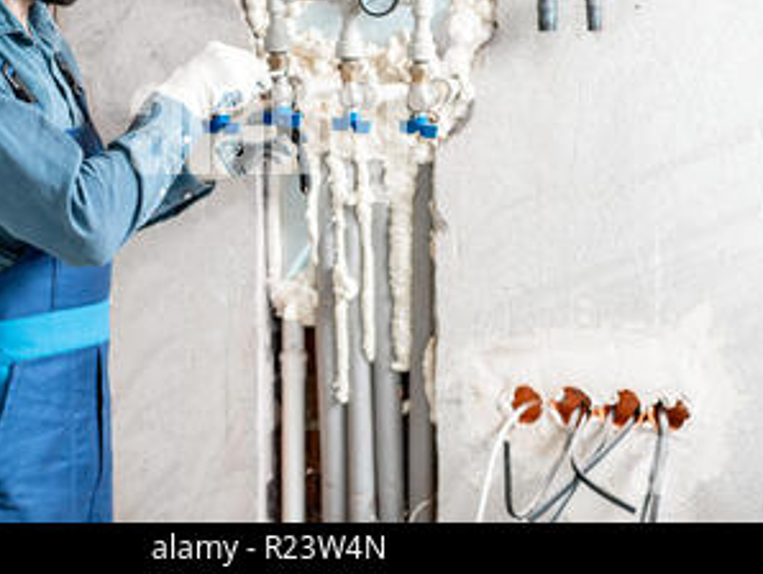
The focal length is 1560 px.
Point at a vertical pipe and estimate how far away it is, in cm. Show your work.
Position in the image: (329, 372)
Opposite edges: (321, 157), (334, 521)
Size in pixels = √((334 − 321)² + (521 − 157)²) = 364 px
True size ≈ 51.4 cm
Distance from the camera = focal length × true size ÷ size in pixels = 1560 × 51.4 ÷ 364 = 220.3 cm
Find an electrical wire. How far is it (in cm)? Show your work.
Position in the image: (656, 470)
Opposite edges: (649, 521), (664, 408)
Size in pixels = √((664 − 649)² + (521 − 408)²) = 114 px
True size ≈ 14.9 cm
Distance from the camera = focal length × true size ÷ size in pixels = 1560 × 14.9 ÷ 114 = 203.9 cm
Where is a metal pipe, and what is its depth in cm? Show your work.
Position in the image: (387, 380)
Opposite edges: (377, 162), (393, 521)
Size in pixels = √((393 − 377)² + (521 − 162)²) = 359 px
True size ≈ 50.3 cm
Distance from the camera = focal length × true size ÷ size in pixels = 1560 × 50.3 ÷ 359 = 218.6 cm
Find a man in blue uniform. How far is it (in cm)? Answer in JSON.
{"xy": [21, 175], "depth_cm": 177.0}
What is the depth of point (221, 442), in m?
2.199
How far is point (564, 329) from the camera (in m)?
2.105
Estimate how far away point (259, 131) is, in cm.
214.7
